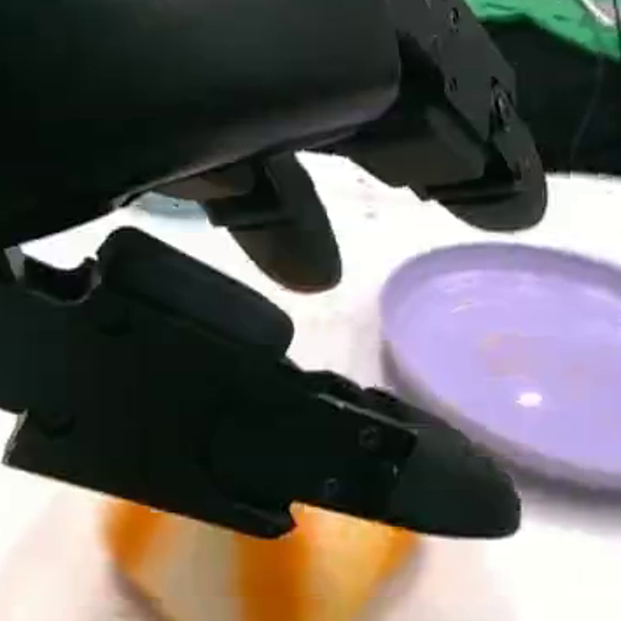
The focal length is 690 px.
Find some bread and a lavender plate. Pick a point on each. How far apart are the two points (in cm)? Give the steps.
Bread: pixel (230, 590), depth ~ 20.5 cm
Lavender plate: pixel (595, 376), depth ~ 36.1 cm
Difference in the image plane ~ 15.7 cm
Depth difference = 36.1 - 20.5 = 15.6 cm
Distance = sqrt(difference in the image plane**2 + depth difference**2) = sqrt(15.7**2 + 15.6**2) = 22.1 cm
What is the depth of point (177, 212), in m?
0.459
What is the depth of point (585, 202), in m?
0.612
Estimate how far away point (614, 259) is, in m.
0.514
